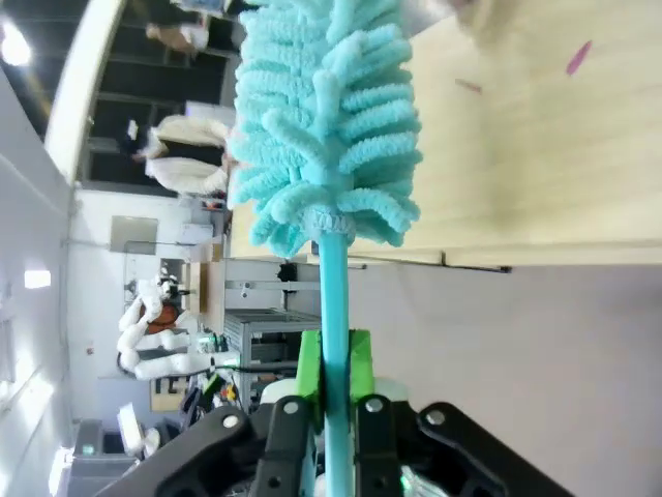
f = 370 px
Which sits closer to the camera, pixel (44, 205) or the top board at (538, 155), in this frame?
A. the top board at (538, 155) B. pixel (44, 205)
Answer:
A
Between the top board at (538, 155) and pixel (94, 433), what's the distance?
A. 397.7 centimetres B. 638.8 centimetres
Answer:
B
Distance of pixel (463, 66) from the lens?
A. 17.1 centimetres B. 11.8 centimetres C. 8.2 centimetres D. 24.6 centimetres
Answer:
D
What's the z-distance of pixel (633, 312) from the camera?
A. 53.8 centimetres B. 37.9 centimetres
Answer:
B
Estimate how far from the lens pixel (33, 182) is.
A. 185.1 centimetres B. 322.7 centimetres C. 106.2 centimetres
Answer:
B
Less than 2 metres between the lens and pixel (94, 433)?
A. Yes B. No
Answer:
B
